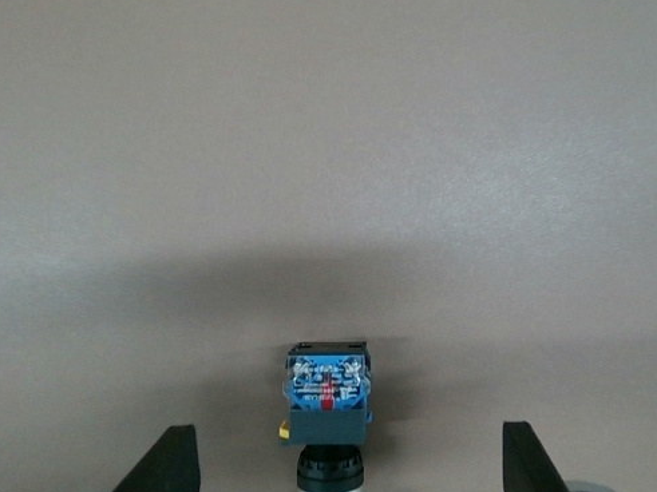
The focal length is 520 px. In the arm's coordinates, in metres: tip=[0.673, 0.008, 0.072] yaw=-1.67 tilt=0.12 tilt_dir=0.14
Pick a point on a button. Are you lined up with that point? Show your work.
Button: at (329, 419)
Where the gripper would land: (361, 387)
Offset right in the image ~ -0.013 m
Offset up in the image ~ -0.012 m
Image right, in the arm's axes = (cos(yaw), sin(yaw)) = (cos(-1.67), sin(-1.67)) = (-0.099, -0.995)
Image up, in the arm's axes = (-sin(yaw), cos(yaw)) = (0.995, -0.099)
Move = offset right * image right + offset up * image up = -0.013 * (-0.099, -0.995) + (-0.012) * (0.995, -0.099) = (-0.011, 0.014) m
Target = tip + move = (0.673, 0.008) + (-0.011, 0.014) = (0.662, 0.022) m
Distance to move = sqrt((-0.011)**2 + 0.014**2) = 0.018 m
Lined up (within 0.02 m)? 0.018 < 0.02, so yes
